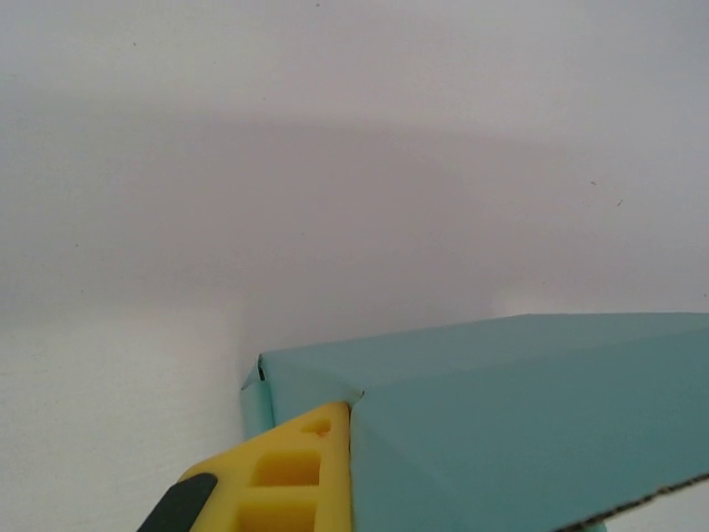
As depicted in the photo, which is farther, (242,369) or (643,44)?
(643,44)

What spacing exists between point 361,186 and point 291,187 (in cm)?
4.2

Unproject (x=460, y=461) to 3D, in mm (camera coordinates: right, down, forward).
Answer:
(17, 30, 66)

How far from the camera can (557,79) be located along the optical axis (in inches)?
13.71

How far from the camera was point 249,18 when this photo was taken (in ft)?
0.834

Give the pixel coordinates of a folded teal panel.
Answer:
(521, 420)

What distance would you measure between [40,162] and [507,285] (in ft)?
0.852

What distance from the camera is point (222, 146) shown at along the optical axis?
0.227m

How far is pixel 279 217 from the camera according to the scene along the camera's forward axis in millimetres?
229

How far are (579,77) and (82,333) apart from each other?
40.0cm

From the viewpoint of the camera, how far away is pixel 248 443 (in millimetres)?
73

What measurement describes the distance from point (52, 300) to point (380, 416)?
0.165m

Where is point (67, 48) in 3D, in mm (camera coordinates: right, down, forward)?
(-139, -107, 210)

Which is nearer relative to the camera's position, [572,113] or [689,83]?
[572,113]

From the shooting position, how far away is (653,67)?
40.8 cm

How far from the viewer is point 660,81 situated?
1.334ft

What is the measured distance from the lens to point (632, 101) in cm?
38.0

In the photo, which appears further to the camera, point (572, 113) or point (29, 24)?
point (572, 113)
